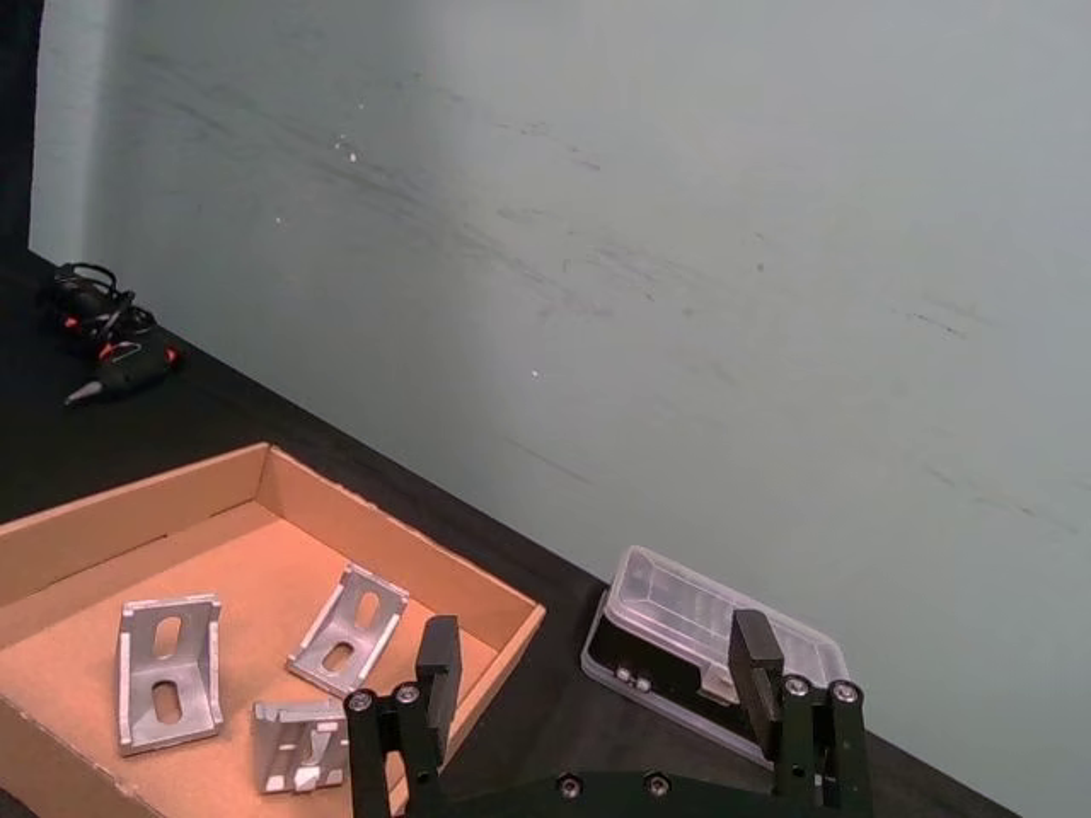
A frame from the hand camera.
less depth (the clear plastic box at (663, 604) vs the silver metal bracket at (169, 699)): silver metal bracket
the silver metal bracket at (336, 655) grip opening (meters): 0.036
